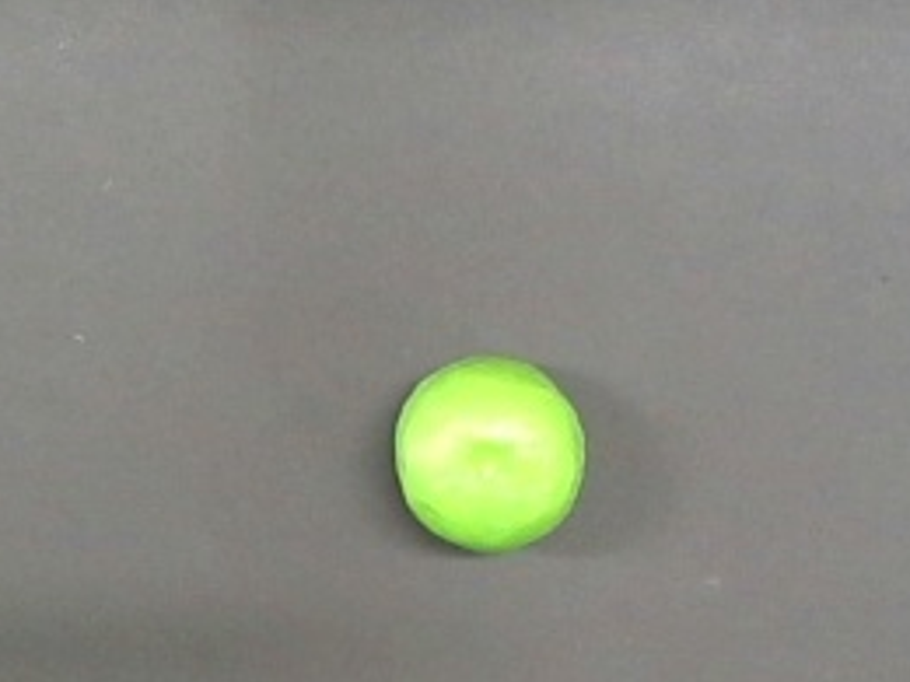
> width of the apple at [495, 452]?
About 0.075 m.
